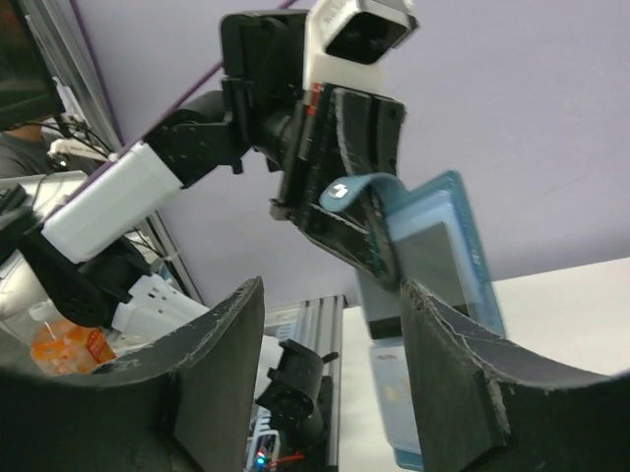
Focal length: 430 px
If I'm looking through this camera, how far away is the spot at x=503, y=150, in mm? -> 687
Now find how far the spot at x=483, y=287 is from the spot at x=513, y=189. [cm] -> 58.0
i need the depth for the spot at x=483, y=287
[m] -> 0.209
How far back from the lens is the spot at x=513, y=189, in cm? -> 71.8
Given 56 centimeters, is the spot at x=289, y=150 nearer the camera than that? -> yes
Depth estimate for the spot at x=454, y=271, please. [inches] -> 8.4
